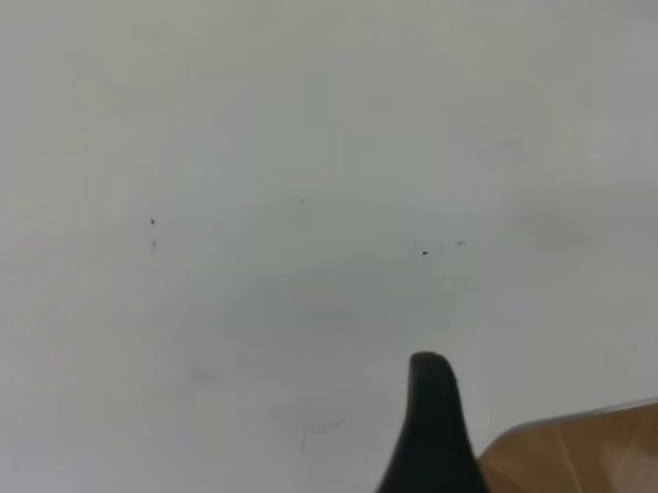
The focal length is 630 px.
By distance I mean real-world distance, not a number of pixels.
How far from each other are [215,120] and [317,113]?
0.085m

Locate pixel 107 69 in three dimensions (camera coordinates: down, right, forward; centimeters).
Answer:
(-16.2, -20.0, 55.6)

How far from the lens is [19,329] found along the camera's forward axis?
0.453 m

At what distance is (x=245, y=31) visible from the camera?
571 millimetres

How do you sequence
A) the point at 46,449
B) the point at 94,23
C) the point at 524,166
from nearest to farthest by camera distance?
1. the point at 46,449
2. the point at 524,166
3. the point at 94,23

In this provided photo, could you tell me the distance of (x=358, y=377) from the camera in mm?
429

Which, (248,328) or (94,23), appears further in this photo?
(94,23)

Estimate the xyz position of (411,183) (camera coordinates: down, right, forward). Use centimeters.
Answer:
(-5.6, 5.9, 49.3)

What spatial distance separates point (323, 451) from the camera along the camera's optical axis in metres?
0.409

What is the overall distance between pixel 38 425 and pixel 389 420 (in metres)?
0.233

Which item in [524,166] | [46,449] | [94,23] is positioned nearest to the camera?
[46,449]

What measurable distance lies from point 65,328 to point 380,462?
0.240 meters

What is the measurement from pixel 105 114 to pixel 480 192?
0.317 metres

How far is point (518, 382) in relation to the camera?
16.68 inches

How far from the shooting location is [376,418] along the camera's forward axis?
41.7cm

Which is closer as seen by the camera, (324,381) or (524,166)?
(324,381)

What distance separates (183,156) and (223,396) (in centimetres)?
20.2

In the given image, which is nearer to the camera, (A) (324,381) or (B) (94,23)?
(A) (324,381)

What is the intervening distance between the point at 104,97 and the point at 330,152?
203 mm

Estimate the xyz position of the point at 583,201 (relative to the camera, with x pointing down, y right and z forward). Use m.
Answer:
(-0.040, 0.187, 0.479)

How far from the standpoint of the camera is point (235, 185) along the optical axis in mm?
500

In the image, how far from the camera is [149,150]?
20.35 inches

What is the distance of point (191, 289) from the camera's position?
0.463 m
